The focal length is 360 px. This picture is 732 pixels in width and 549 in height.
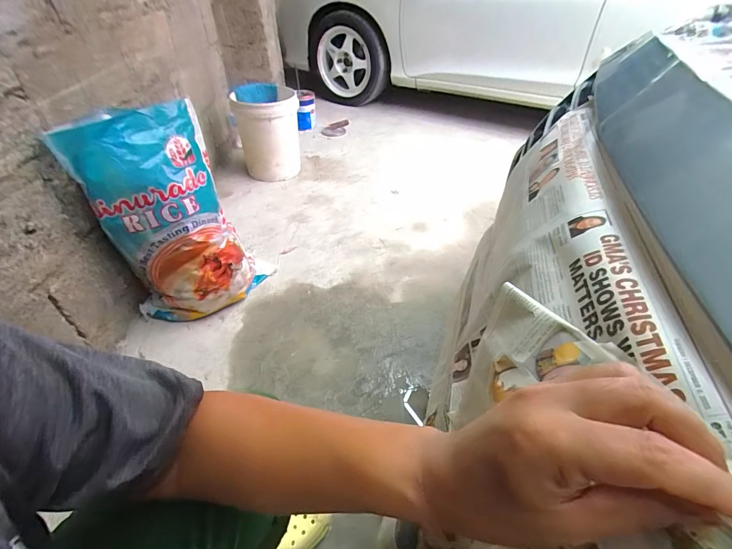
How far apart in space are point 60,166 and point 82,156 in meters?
0.081

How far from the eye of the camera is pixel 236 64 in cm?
193.7

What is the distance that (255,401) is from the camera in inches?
12.38

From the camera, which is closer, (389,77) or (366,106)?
(389,77)

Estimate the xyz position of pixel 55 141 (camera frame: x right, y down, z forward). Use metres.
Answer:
(-0.689, -0.296, 0.807)

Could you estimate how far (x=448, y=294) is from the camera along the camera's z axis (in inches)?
49.74

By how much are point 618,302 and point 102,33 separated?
4.669 ft

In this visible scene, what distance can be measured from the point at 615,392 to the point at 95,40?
4.655 ft

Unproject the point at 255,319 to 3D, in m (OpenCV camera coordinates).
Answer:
(-0.354, 0.145, 1.164)

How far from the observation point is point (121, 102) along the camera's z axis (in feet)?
3.574

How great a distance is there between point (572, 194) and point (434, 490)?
0.337 metres

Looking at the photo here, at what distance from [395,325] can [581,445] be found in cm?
100.1

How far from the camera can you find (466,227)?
1599mm

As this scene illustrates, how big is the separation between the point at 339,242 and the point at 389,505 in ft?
4.204

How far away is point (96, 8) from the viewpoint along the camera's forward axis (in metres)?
1.012

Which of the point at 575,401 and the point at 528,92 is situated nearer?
the point at 575,401

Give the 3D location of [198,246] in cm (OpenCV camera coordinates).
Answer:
(-46.4, -7.9, 100.8)

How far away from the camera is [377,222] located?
1569 millimetres

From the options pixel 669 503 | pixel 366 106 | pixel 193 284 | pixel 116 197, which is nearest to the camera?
pixel 669 503

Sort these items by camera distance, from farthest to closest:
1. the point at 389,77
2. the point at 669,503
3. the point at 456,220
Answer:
the point at 389,77, the point at 456,220, the point at 669,503

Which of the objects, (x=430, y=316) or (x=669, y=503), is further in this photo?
(x=430, y=316)

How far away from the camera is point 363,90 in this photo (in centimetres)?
255.6

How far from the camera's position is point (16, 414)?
0.205 m
